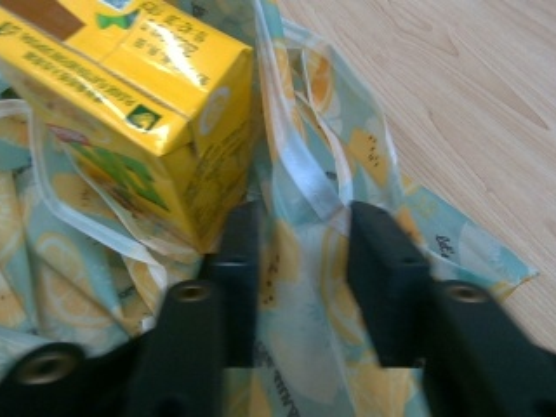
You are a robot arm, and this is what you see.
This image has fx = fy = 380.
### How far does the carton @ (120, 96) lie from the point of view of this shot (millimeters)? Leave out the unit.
92

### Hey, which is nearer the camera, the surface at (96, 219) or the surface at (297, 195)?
surface at (297, 195)

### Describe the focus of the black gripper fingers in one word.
Blurry

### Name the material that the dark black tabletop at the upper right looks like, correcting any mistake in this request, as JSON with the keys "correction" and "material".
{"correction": "The surface at the upper right is light beige, not dark black.", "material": "wood grain"}

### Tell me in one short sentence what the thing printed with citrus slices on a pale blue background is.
It is a thin, crumpled bag with a citrus slice pattern.

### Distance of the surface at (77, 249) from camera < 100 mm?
no

